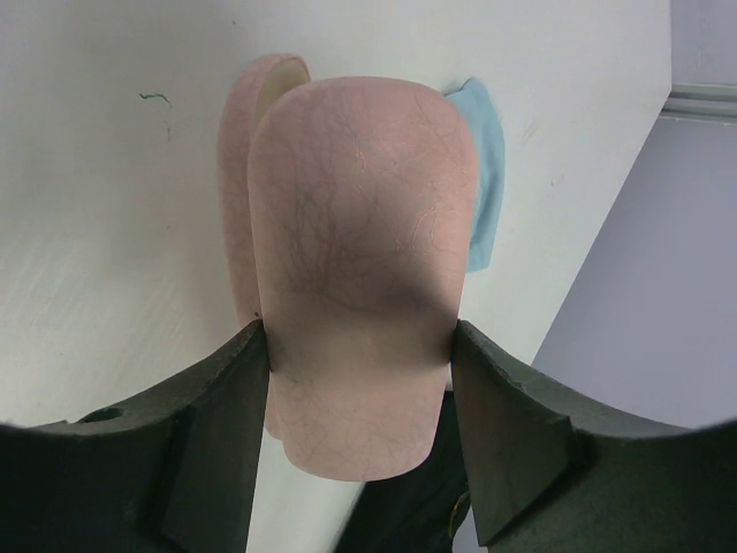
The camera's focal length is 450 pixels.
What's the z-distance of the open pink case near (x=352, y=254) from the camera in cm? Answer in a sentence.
Along the camera's viewing axis, the open pink case is 11.4 cm out.

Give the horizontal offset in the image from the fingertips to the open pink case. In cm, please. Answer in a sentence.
To be in line with the open pink case, the fingertips should slide 0.2 cm left.

